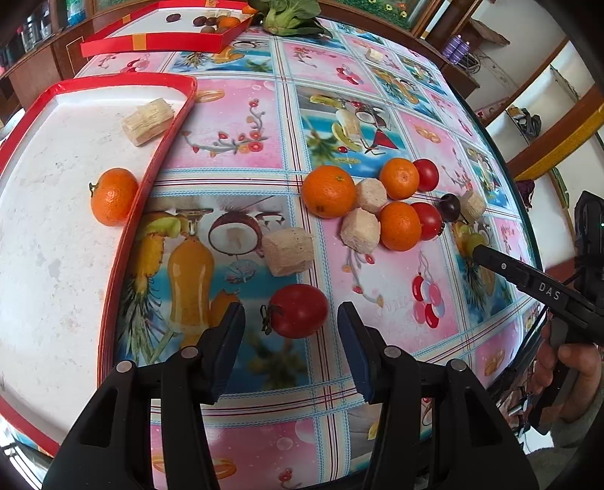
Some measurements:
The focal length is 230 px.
**Can you work out the 3D position of the dark plum relative to the camera? Please use x right, y down, z forward and give the numbers in cm.**
(15.3, -3.9, 18.2)

